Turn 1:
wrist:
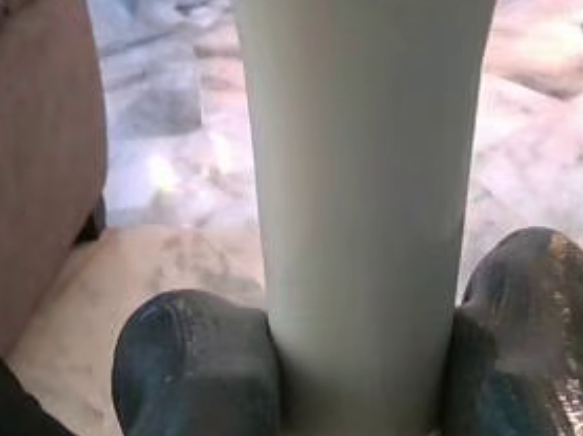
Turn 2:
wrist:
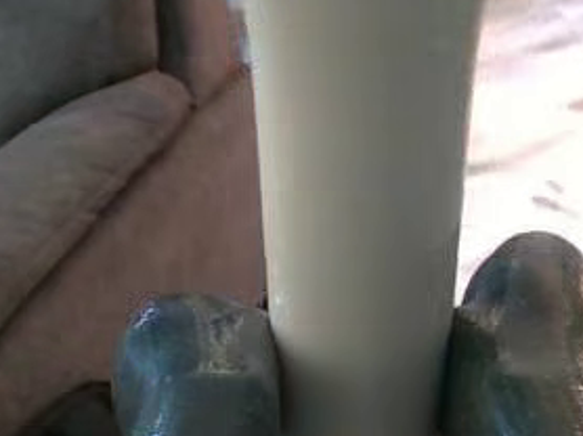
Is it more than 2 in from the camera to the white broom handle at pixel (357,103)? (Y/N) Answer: Y
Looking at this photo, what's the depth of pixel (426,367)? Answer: 3.6 in
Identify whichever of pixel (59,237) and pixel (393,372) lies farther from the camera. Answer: pixel (59,237)
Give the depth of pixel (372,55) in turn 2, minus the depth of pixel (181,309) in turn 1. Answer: -1.0 in
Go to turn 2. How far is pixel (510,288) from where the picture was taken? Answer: 3.8 in
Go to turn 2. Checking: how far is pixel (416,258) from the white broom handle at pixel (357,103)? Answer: 0.7 in
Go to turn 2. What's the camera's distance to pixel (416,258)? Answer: 3.3 in
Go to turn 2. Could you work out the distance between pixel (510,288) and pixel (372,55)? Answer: 1.5 in
